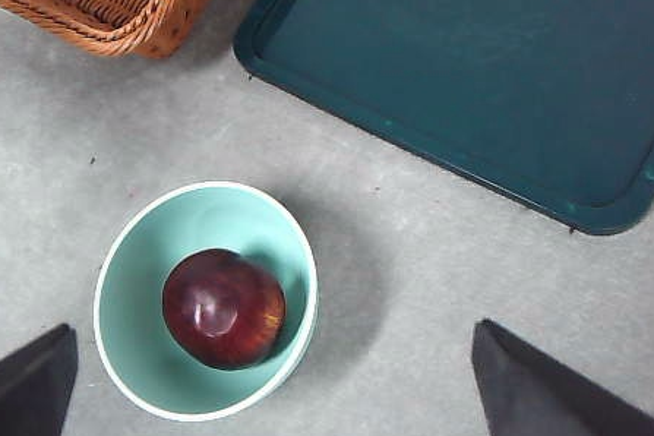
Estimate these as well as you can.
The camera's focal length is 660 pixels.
What's the approach-axis offset to the bowl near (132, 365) from the fingertips? [cm] Write numbers in words.
Nineteen centimetres.
What's the approach-axis offset to the tray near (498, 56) from the fingertips? [cm] Write numbers in words.
Twenty-eight centimetres.
What's the approach-axis offset to the plum from the fingertips? [cm] Write numbers in words.
Eighteen centimetres.
Does the direction the gripper faces take it within 5 centimetres of the plum? Write 1 for yes and 0 for no.
0
How much lateral travel brings the tool tip in line with the tray? [cm] Write numbers in words.
Right by thirteen centimetres.
How big a vertical shift, in the gripper's frame, aims the gripper at the bowl? [cm] Write numbers in words.
Down by fourteen centimetres.
Check: the bowl lies to the left of the end effector? Write 1 for yes and 0 for no.
1
